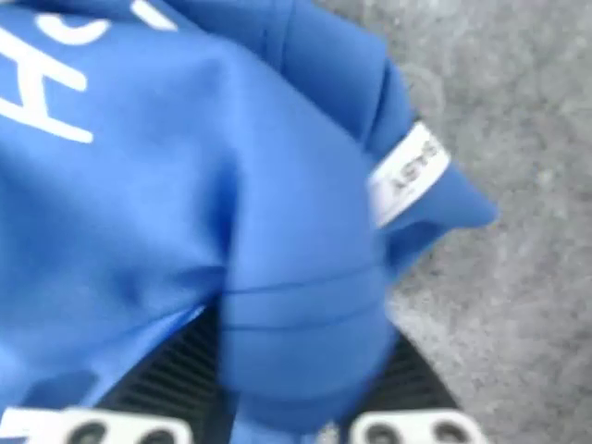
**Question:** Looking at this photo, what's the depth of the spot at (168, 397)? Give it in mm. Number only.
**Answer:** 83

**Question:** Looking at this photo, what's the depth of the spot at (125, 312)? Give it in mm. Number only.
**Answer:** 117

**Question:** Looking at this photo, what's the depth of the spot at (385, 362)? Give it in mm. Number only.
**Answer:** 94

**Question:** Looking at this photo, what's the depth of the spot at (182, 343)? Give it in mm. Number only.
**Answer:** 97

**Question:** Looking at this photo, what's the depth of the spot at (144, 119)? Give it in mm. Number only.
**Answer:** 98

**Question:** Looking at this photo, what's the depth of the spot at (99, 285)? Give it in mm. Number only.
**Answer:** 114

